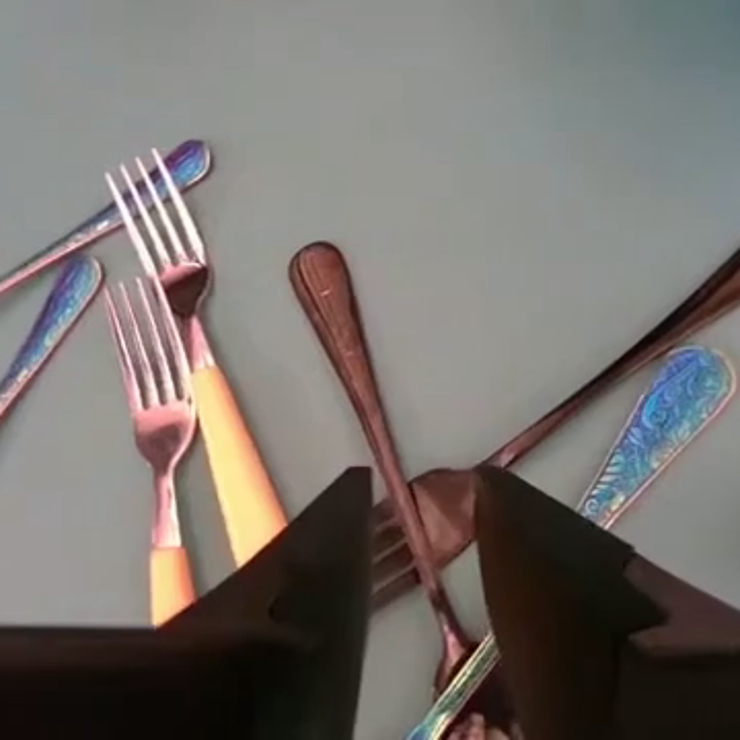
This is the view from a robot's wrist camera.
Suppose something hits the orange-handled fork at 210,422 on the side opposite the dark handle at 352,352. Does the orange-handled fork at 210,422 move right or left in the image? right
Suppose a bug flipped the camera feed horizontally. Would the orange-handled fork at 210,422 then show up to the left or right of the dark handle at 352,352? right
